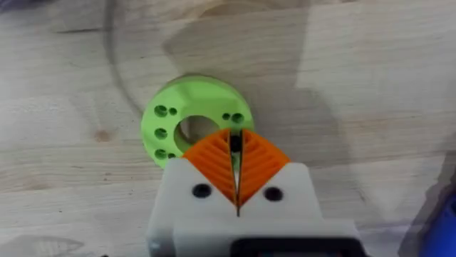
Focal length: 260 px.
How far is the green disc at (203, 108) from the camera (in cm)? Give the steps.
Physical span ≈ 8.5 cm
Edges: (142, 135), (239, 93)
Apparent span = √((239 − 142)² + (135 − 93)²) = 106 px
Depth = focal length × physical span / apparent span = 260 × 8.5 / 106 = 20.8 cm
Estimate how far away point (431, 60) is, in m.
0.199
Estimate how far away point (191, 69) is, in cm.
20.0
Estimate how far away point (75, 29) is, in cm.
18.5
